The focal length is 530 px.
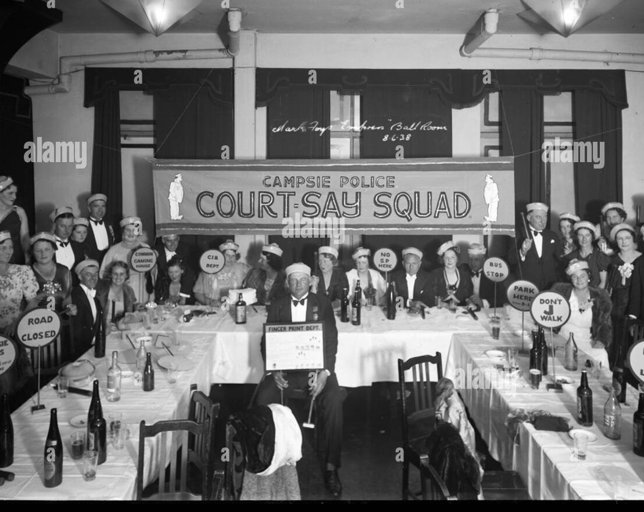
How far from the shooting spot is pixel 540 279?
4.54 metres

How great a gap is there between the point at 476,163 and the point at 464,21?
1096mm

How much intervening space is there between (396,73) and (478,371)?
219cm

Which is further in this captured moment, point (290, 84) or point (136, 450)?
point (290, 84)

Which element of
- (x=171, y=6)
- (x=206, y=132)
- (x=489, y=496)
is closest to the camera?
(x=489, y=496)

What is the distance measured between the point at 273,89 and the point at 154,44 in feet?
3.00

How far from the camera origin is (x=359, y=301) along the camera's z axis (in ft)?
13.8

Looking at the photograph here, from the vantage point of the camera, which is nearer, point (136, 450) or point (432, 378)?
point (136, 450)

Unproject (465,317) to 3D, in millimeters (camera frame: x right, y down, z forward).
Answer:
(1132, 485, 4207)

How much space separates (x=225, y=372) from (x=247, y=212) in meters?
1.34

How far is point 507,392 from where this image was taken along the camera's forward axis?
289 centimetres

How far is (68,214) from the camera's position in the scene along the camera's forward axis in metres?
4.18

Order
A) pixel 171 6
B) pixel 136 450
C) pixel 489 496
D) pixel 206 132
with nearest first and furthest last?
pixel 136 450 → pixel 489 496 → pixel 171 6 → pixel 206 132

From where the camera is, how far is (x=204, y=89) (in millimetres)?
3979

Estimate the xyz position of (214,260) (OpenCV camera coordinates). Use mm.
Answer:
(-918, 40, 4536)

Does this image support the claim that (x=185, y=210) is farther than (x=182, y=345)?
Yes

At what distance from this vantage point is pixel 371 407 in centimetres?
393

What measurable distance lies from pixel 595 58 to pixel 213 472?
3630 mm

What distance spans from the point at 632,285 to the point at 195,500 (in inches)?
143

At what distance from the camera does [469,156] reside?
4.31m

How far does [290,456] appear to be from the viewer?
255 centimetres

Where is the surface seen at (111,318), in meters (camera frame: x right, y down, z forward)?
(-1.63, 0.49, 4.10)

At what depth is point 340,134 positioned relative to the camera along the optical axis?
435 centimetres
